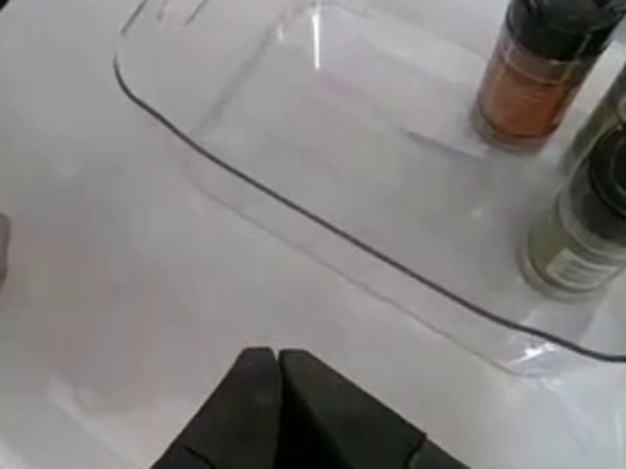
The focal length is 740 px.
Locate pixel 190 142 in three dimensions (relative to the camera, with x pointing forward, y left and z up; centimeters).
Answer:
(42.0, 7.1, 5.2)

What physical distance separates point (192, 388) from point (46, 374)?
7.9 centimetres

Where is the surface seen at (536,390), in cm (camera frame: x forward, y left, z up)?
(37.2, -10.6, -7.6)

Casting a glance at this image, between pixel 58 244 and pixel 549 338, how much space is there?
0.860 feet

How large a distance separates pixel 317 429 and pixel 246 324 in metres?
0.310

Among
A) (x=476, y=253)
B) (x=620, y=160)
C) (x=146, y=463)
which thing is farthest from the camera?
(x=476, y=253)

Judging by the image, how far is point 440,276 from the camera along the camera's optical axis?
393 mm

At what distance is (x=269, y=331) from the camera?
38.4 centimetres

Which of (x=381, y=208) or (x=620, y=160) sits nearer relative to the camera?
(x=620, y=160)

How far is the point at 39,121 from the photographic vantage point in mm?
430

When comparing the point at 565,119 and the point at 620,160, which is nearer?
the point at 620,160

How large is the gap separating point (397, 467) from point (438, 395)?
0.312 metres

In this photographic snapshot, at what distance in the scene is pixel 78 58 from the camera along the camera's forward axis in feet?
1.461

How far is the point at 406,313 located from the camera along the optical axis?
1.269 feet

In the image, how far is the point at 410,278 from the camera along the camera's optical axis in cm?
39.3

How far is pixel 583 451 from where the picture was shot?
362 mm

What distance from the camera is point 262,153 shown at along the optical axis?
419mm

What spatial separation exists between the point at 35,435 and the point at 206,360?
3.81 inches

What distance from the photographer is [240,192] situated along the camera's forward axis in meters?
0.411

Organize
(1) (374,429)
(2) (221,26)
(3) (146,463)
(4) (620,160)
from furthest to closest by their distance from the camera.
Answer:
(2) (221,26) → (3) (146,463) → (4) (620,160) → (1) (374,429)

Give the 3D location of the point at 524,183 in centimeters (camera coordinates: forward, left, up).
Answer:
(40.9, -10.9, 2.6)

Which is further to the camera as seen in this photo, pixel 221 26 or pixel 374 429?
pixel 221 26

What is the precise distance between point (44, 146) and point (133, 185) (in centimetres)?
6.2
